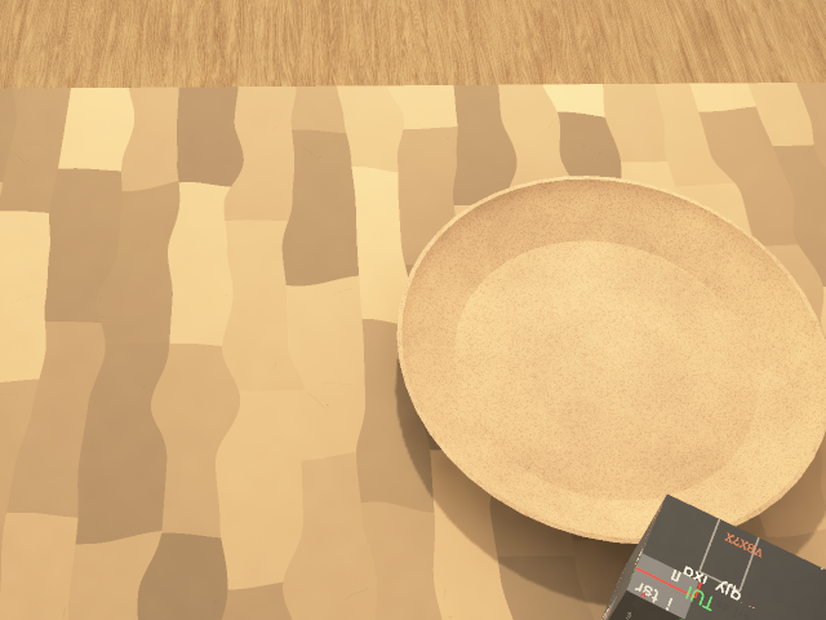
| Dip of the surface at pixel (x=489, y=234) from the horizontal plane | 33° |
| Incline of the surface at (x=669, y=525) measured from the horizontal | 0° |
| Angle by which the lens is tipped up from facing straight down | 35° |
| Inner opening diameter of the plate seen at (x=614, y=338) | 23.3 cm |
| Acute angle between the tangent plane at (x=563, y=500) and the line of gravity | 59° |
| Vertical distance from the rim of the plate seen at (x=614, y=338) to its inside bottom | 2.2 cm |
